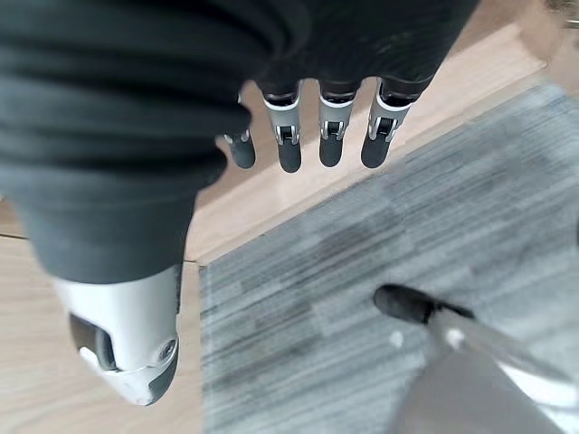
Operator: Please determine how far apart the spot at (391, 383) and the spot at (463, 154) are. Report lengths in metres.
Robot: 0.477 meters
Operator: What distance separates the spot at (228, 131) from the spot at (409, 127), in metres?
Robot: 0.597 meters
Operator: From the camera, how far is the spot at (409, 127), in metres?
Robot: 0.561 meters
